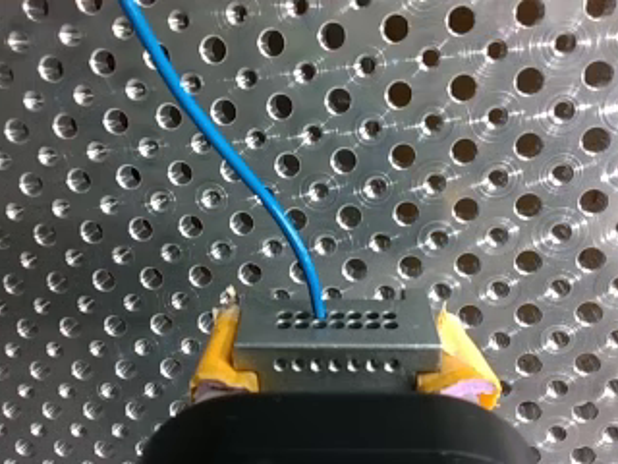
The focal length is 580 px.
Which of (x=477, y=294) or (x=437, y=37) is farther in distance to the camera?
(x=477, y=294)

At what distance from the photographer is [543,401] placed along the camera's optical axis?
0.213m

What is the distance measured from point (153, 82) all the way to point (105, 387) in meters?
0.131

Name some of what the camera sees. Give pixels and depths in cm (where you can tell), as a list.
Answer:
- thin blue cable (236, 161)
- small grey block connector (337, 335): 12.3 cm

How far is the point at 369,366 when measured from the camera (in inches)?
4.74

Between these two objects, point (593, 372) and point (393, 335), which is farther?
point (593, 372)

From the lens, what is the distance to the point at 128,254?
230 millimetres

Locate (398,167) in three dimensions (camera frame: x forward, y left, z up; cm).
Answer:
(19.7, -3.1, 2.2)

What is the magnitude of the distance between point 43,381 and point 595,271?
0.226 metres

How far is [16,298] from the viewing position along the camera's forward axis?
0.243 m

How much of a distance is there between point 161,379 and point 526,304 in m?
0.148

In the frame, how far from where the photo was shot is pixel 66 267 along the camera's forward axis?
0.234m

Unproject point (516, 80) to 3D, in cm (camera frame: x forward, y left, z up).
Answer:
(18.2, -6.5, 4.7)

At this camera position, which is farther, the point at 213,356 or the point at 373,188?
the point at 373,188

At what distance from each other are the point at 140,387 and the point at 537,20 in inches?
7.99

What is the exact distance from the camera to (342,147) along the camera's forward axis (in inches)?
7.81

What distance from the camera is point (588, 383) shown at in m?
0.208

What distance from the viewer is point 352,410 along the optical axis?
8.6 centimetres
